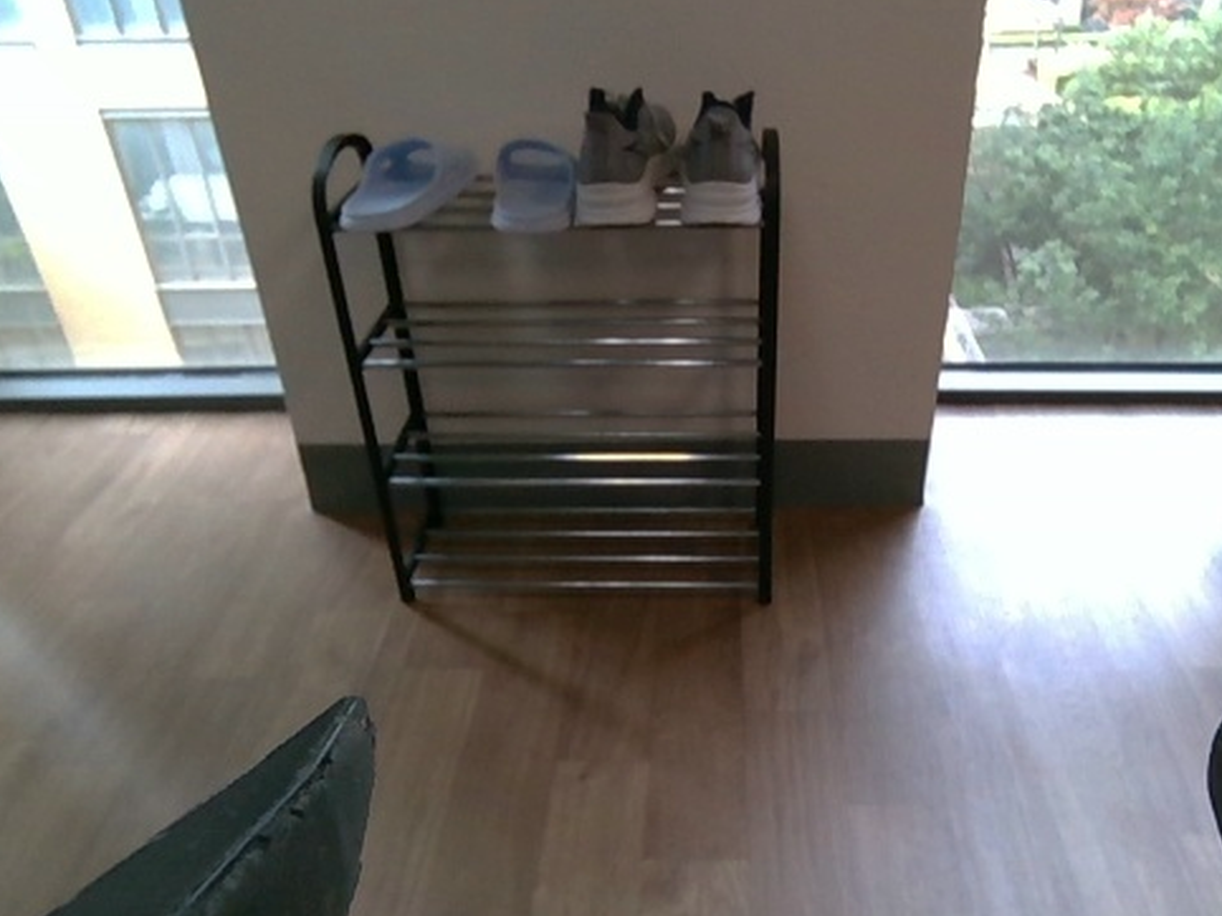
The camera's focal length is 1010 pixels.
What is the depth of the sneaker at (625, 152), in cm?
113.8
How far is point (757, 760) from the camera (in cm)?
108.2
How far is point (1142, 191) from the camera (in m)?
1.729
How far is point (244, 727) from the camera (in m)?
1.129
